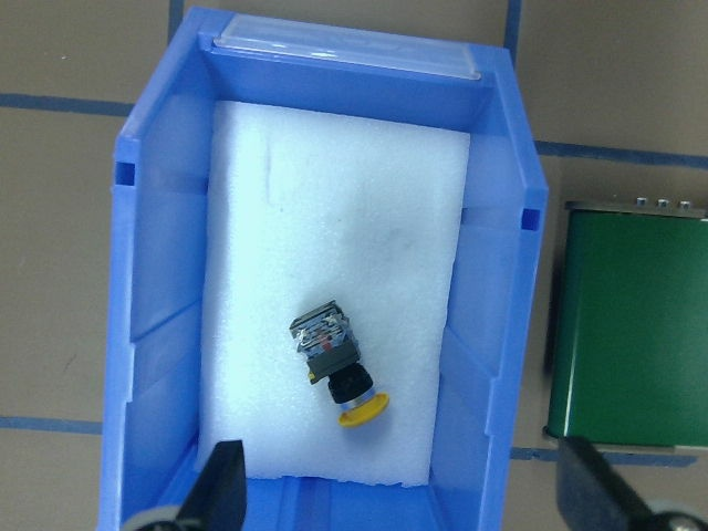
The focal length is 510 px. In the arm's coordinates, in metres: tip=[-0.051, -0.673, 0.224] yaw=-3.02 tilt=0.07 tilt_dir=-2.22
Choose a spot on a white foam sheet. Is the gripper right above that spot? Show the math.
White foam sheet: pixel (337, 207)
Spot straight below the gripper: (363, 332)
Offset right in the image ≈ -0.016 m
Offset up in the image ≈ 0.087 m
Image right, in the arm's axes = (cos(yaw), sin(yaw)) = (cos(-3.02), sin(-3.02)) = (-0.993, -0.121)
Image up, in the arm's axes = (-sin(yaw), cos(yaw)) = (0.121, -0.993)
Move = offset right × image right + offset up × image up = -0.016 × (-0.993, -0.121) + 0.087 × (0.121, -0.993) = (0.026, -0.084) m
Target = tip + move = (-0.051, -0.673) + (0.026, -0.084) = (-0.025, -0.757) m
Length of the move = √(0.026² + (-0.084)²) = 0.088 m
Lined up (within 0.02 m)? 0.088 ≥ 0.02, so no
